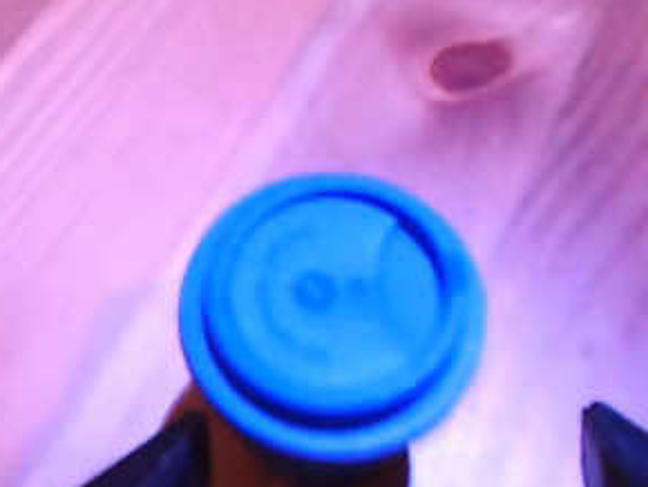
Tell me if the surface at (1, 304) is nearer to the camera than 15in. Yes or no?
yes
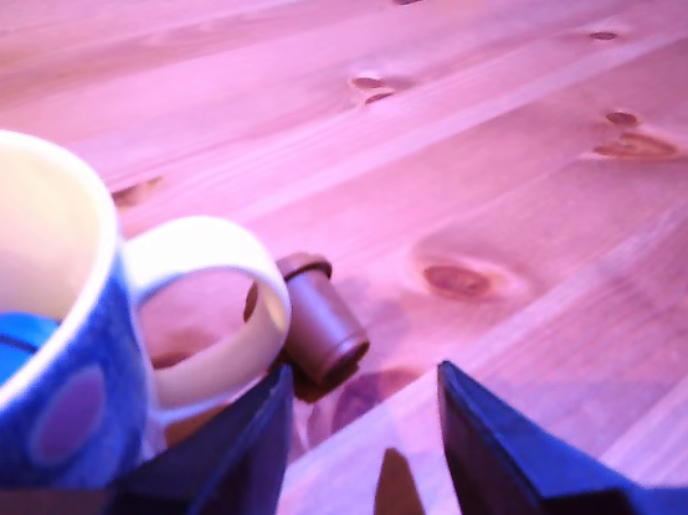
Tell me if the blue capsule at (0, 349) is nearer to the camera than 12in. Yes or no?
yes
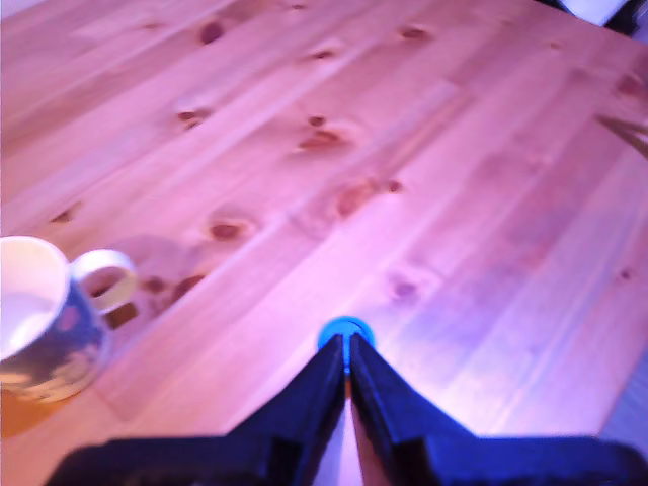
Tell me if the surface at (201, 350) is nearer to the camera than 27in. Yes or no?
yes
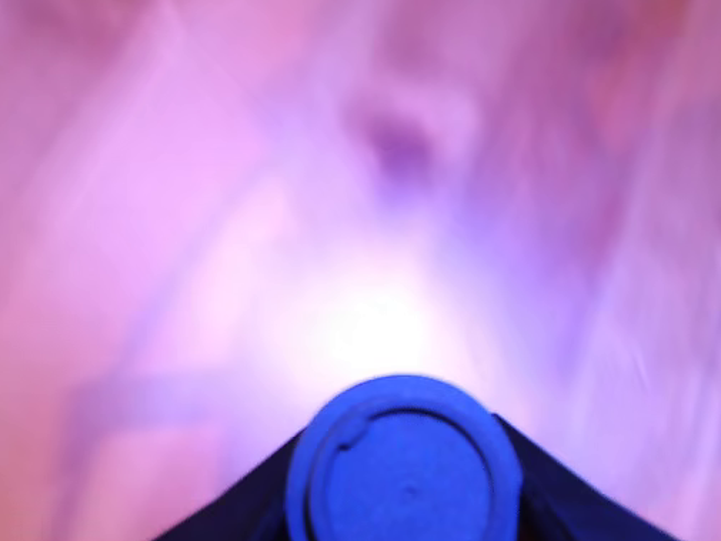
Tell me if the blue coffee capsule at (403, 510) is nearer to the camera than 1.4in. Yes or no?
no
